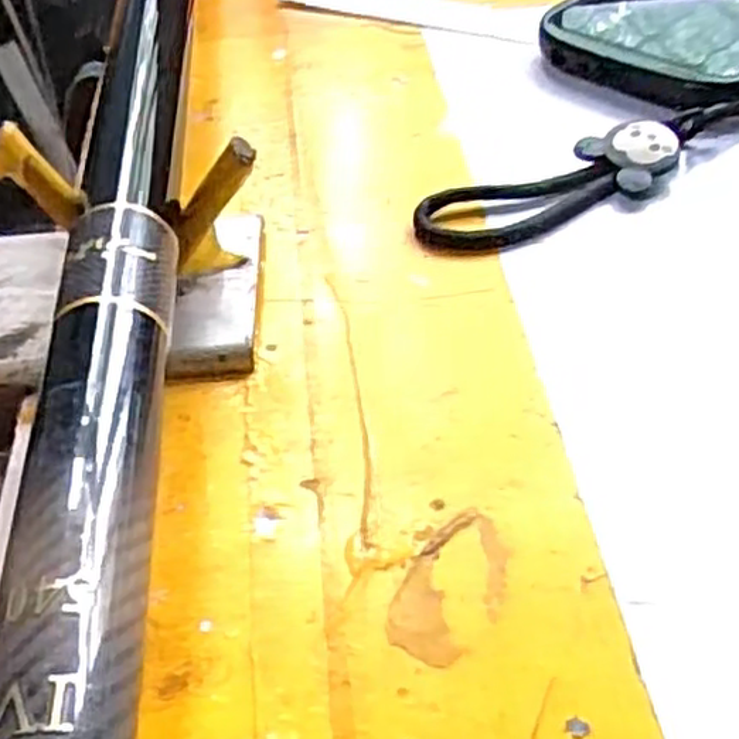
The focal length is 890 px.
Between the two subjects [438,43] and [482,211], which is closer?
[482,211]

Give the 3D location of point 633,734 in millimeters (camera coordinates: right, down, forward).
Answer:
(41, 57, 134)

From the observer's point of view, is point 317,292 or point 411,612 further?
point 317,292

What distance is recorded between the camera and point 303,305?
0.716 ft

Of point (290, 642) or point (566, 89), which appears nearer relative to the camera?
point (290, 642)

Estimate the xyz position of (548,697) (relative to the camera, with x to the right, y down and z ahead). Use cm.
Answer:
(2.9, 5.3, 14.0)

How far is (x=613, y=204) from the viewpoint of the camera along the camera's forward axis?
0.238 metres

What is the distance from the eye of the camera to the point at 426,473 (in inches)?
6.97

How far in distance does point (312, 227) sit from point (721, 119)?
12.4cm

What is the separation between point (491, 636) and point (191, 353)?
94 millimetres

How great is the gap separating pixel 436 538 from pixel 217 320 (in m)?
0.078

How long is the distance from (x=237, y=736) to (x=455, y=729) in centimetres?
3.5

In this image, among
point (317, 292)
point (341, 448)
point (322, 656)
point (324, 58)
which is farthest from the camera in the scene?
point (324, 58)

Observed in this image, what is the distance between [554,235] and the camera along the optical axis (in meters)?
0.232

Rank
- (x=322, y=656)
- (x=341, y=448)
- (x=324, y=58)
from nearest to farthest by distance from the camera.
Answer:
1. (x=322, y=656)
2. (x=341, y=448)
3. (x=324, y=58)

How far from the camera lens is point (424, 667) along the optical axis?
146 mm

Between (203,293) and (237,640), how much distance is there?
0.093 m

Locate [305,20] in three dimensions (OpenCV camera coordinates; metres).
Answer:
(-0.024, -0.132, 0.345)

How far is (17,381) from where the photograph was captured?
20.2 cm

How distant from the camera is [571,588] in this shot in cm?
15.5

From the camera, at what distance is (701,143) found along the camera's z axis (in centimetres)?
25.7

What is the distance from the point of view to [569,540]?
0.530ft
